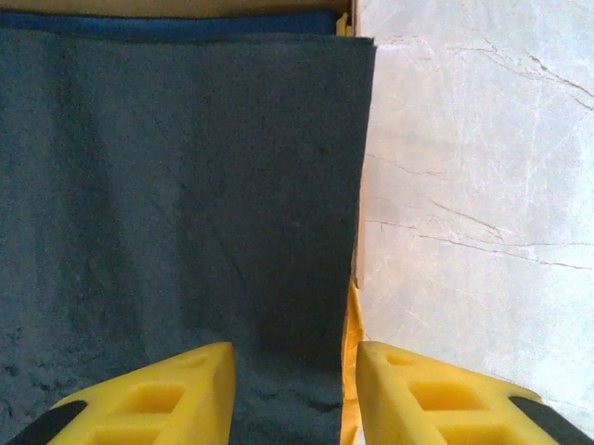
From the camera's point of view, which is nearer: the spot at pixel 104,327 or the spot at pixel 373,292?
spot at pixel 104,327
From the camera's point of view, which is nearer: the spot at pixel 488,39 or the spot at pixel 27,258?
spot at pixel 27,258
From the camera's point of view, which is nearer: the spot at pixel 403,301 or the spot at pixel 53,143?
spot at pixel 53,143
I need to know: is the spot at pixel 447,162 over 5 cm from the camera?
yes
How far do you reckon the spot at pixel 488,39 is from the spot at pixel 403,301 (centimeters)?
9
